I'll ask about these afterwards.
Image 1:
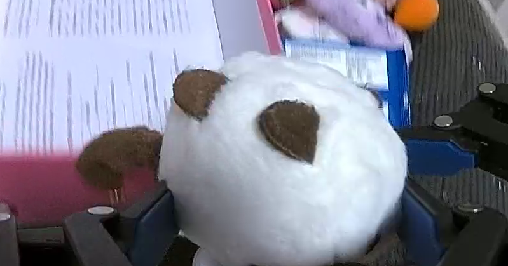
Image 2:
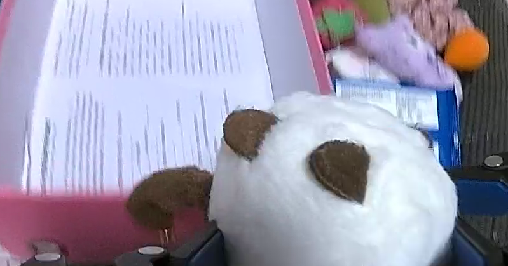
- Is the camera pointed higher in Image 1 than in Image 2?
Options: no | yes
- no
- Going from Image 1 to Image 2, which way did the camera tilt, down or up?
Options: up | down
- up
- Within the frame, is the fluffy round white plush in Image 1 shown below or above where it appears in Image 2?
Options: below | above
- above
